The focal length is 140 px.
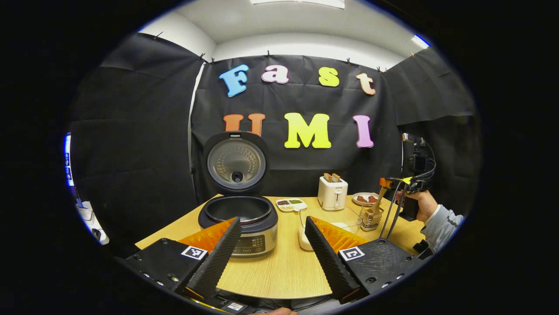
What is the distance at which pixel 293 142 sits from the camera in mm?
1000

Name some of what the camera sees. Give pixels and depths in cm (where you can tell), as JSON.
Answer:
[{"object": "rice cooker", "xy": [263, 229], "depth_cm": 28.1}, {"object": "wooden table", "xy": [280, 271]}, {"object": "wire chopstick holder", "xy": [371, 217]}, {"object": "white toaster", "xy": [332, 192], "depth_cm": 63.0}]

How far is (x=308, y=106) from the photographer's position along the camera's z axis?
0.993 meters

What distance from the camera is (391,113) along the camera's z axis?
0.913 m

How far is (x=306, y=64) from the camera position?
0.968m

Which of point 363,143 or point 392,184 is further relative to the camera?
point 363,143

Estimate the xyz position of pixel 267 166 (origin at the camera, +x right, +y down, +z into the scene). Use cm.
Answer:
(-3.9, 2.7, 46.7)

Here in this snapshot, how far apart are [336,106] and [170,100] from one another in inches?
51.09

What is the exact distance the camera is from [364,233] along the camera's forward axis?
0.382 m

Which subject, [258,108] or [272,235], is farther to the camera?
[258,108]

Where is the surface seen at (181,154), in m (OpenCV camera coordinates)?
(-0.739, -0.037, 0.871)

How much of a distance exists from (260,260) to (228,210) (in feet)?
0.668

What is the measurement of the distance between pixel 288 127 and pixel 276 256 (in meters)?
0.911

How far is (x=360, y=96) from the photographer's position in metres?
0.951

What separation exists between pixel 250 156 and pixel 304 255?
1.296 feet

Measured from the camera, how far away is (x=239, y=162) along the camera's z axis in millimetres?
454

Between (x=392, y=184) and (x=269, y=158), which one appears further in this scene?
(x=269, y=158)

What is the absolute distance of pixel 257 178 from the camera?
47.7 cm
